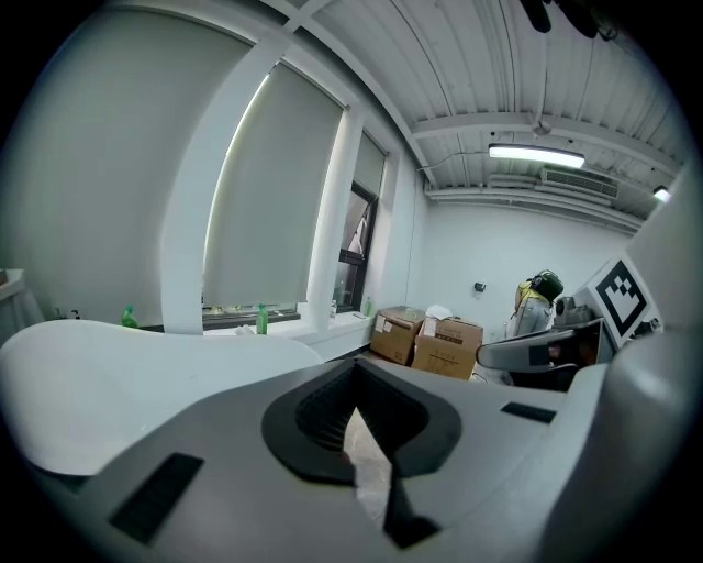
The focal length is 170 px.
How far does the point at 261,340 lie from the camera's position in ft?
2.679

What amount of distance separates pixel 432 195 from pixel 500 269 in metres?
1.712

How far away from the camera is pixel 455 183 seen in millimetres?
2515

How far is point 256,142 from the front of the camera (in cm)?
78.7

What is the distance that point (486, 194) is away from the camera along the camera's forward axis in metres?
2.007

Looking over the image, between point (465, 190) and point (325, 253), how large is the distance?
2.510m

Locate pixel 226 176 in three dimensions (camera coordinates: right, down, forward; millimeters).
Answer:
(-723, -594, 728)

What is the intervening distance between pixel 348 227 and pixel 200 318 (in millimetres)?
1654

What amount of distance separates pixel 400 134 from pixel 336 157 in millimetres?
1249

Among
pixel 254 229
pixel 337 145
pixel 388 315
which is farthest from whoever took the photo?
pixel 388 315

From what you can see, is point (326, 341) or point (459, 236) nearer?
point (326, 341)

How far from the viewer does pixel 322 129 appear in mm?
1110

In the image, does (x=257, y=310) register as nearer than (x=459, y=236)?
Yes

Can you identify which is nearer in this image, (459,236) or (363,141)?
(363,141)

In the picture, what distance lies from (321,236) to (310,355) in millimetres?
882

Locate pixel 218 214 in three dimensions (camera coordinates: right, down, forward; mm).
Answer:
(-758, -364, 751)

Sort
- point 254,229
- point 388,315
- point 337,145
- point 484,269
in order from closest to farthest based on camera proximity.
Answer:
point 254,229
point 337,145
point 388,315
point 484,269

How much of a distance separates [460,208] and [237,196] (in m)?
3.258

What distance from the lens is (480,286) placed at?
2.302 metres

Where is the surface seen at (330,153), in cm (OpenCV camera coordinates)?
(-19.4, -109.8, 123.3)

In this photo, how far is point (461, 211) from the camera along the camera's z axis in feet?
8.340

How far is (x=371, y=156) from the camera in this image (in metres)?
1.679

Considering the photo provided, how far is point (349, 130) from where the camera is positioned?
1.182 meters
